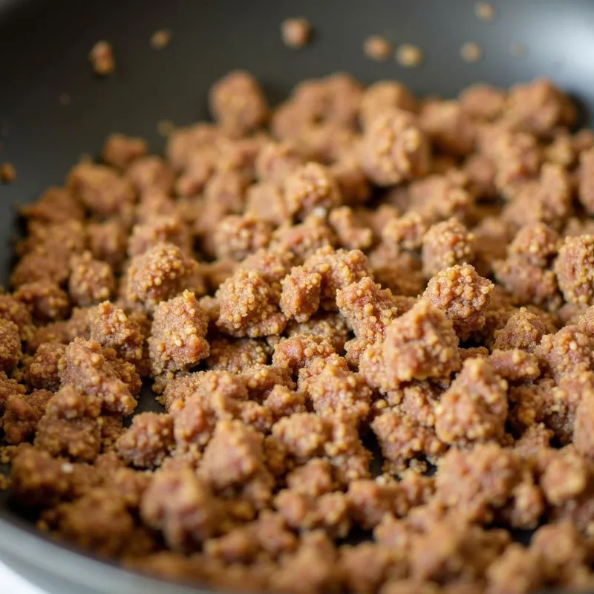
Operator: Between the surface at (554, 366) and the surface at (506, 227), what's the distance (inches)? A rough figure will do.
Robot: 2 inches
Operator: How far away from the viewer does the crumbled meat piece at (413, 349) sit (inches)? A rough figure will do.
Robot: 9 inches
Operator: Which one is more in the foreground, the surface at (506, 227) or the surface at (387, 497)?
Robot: the surface at (387, 497)
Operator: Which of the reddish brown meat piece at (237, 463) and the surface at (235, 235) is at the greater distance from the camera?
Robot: the surface at (235, 235)
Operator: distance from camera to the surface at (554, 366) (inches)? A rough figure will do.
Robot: 9 inches
